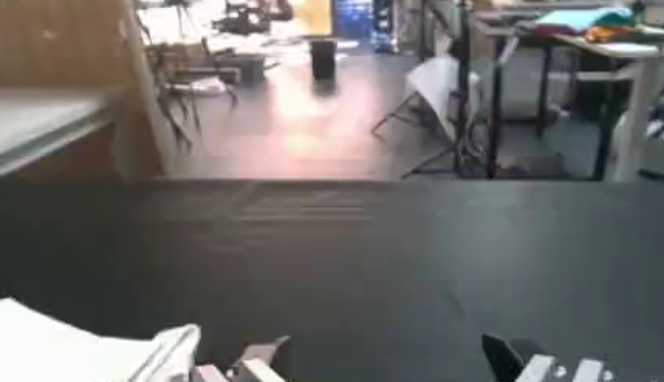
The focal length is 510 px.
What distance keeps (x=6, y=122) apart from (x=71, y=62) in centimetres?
37.3

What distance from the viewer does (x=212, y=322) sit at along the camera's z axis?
0.38m

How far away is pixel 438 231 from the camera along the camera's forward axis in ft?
1.60

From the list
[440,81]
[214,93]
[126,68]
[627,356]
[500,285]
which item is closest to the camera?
[627,356]

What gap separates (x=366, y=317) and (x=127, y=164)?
3.532 ft

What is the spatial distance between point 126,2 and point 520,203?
2.830 ft

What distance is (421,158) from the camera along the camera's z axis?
3.07m

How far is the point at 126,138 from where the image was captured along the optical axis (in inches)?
49.78

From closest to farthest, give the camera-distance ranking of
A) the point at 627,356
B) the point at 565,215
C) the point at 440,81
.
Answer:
the point at 627,356 → the point at 565,215 → the point at 440,81

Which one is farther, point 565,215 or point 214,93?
point 214,93

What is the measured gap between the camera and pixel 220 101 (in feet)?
15.62

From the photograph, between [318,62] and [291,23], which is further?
[291,23]

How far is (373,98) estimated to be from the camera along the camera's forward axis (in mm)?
4571

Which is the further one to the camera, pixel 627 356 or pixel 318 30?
pixel 318 30

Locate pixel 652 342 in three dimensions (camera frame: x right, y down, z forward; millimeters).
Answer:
(219, 103, 323)

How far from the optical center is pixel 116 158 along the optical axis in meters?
1.28

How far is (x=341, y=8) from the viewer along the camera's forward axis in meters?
6.55

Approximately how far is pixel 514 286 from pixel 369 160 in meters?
2.73

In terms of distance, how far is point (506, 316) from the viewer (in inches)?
14.20

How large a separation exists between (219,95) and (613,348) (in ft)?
16.16

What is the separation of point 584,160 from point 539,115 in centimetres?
72.3

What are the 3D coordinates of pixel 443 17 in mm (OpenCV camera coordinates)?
(832, -1282, 3779)

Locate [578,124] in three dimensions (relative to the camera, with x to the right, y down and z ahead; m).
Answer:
(1.764, -0.477, 3.528)
